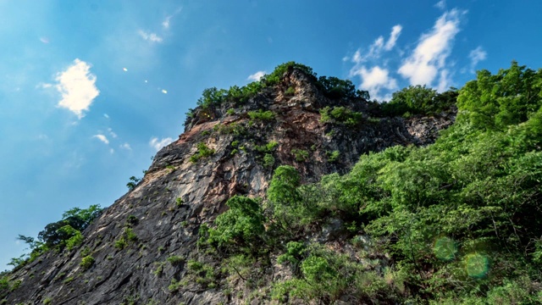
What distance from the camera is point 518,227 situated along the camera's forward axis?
33.3 feet

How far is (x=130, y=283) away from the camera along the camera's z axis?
55.4 feet

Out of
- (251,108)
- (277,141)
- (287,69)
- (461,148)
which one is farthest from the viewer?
(287,69)

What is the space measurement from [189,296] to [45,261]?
1755 centimetres

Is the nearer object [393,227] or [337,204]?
[393,227]

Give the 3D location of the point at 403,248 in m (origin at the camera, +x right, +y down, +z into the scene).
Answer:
(5.61, 4.07, 11.56)

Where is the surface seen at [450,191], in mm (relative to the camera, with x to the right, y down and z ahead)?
(7940, 1700, 12062)

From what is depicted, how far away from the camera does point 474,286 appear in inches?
369

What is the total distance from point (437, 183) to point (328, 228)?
239 inches

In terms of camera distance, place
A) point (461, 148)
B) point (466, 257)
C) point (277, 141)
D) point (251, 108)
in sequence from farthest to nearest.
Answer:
point (251, 108) > point (277, 141) > point (461, 148) > point (466, 257)

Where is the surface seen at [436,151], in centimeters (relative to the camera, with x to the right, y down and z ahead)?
(966, -7, 1595)

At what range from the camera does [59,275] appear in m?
20.1

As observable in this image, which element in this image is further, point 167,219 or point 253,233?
point 167,219

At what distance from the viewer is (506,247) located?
10289 millimetres

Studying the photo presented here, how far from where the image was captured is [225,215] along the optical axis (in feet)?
53.1

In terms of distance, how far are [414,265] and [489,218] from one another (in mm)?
3513

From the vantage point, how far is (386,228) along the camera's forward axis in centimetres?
1230

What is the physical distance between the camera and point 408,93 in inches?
1426

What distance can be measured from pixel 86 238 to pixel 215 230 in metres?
15.0

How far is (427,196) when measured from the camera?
11.9 m

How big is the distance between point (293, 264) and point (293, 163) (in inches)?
475

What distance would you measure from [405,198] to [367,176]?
325cm
